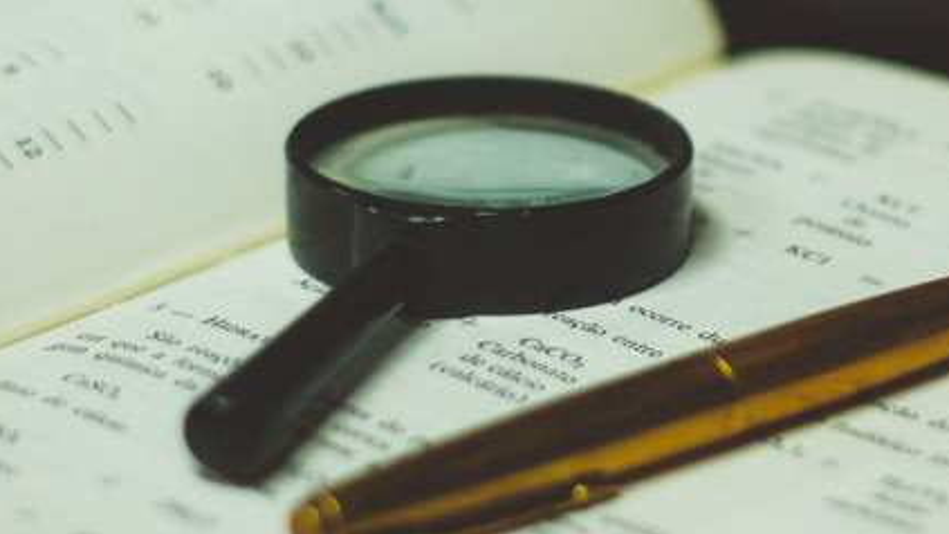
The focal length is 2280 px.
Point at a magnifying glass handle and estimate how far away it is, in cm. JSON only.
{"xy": [301, 369], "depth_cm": 29.4}
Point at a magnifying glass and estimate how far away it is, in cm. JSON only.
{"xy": [449, 234], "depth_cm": 32.2}
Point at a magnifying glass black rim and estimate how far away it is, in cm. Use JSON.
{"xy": [496, 234], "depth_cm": 32.3}
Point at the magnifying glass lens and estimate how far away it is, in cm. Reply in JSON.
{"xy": [487, 162], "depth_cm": 35.6}
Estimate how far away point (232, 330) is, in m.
0.327
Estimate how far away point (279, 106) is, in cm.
37.7
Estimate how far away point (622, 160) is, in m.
0.360
